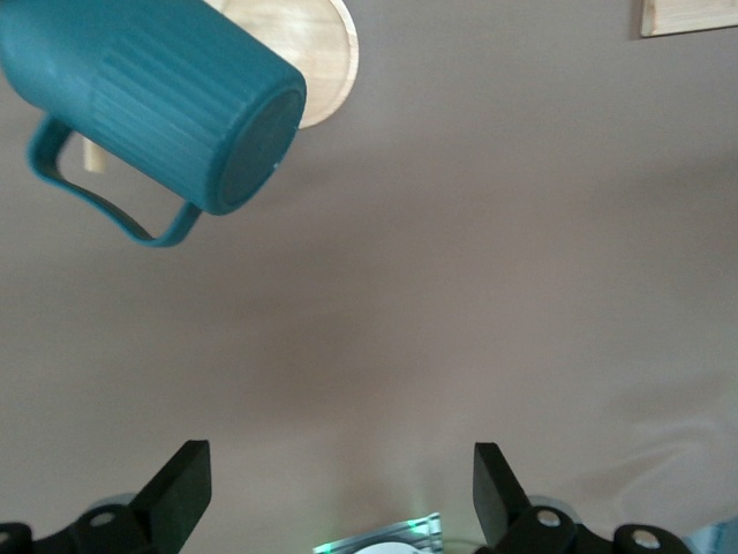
Give me the direct distance from the cup near (163, 97) to point (551, 496). Use centimeters. No need to be exact. Return JSON. -> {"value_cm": 80}
Give me the direct distance from point (0, 371) to point (299, 266). Use centimeters. No need to be exact. Return JSON. -> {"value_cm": 33}
Give me the direct distance from point (519, 353) to point (558, 173). Use centimeters. No need to be exact. Return JSON. -> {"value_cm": 24}
Give me the direct distance from point (114, 496) to point (435, 172). Use centimeters. No need to be exact. Return JSON. -> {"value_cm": 55}
